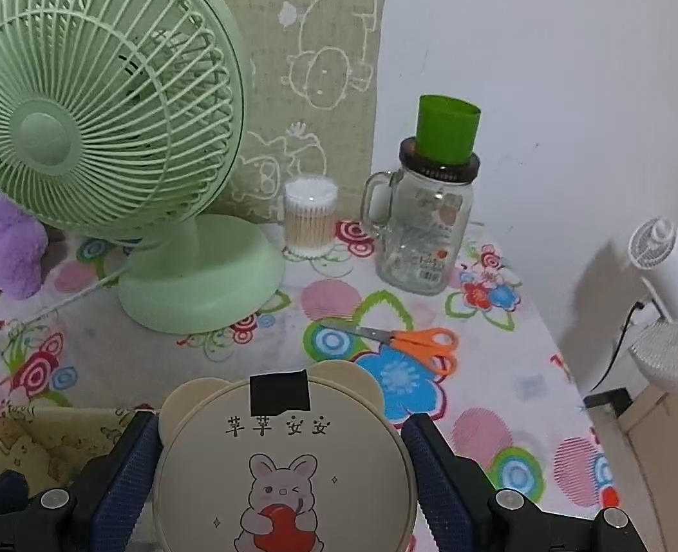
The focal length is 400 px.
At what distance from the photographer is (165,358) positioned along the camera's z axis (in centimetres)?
31.6

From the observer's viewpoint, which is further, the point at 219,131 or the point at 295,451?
the point at 219,131

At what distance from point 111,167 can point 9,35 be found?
0.339ft

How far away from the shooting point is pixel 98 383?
11.28 inches

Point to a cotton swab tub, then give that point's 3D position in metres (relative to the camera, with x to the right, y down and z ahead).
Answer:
[310,215], at (-0.028, -0.061, 0.397)

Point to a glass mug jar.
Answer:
[427,233]

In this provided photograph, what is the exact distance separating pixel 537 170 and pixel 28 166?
1.865 feet

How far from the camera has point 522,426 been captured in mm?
292

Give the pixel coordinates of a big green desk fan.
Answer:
[106,131]

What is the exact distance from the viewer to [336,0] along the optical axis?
0.33m

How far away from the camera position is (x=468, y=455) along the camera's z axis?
0.27 m

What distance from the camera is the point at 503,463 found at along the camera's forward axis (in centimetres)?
26.6

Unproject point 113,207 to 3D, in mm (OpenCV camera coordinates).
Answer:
(-135, -45, 211)

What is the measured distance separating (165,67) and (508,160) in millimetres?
451

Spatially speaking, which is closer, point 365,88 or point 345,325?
point 345,325

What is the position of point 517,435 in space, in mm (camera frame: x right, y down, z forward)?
(151, 125, 285)

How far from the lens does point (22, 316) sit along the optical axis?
13.08 inches

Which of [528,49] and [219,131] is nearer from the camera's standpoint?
[219,131]

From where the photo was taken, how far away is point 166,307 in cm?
34.2

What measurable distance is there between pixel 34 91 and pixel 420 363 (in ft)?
1.13

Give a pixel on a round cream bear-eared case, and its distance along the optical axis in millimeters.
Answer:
[282,503], 92 millimeters
